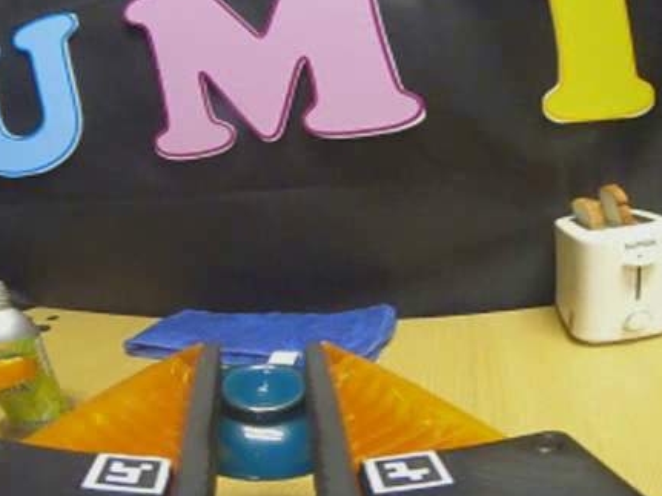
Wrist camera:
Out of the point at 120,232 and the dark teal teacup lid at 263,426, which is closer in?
Closer: the dark teal teacup lid at 263,426
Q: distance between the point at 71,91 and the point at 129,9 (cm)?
About 17.8 centimetres apart.
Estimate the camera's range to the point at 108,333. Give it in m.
Close to 0.726 metres.
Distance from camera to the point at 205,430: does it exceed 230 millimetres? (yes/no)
No
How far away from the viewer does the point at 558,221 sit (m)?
Around 0.518 metres.
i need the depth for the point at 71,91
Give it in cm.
It's 59.7 centimetres away.
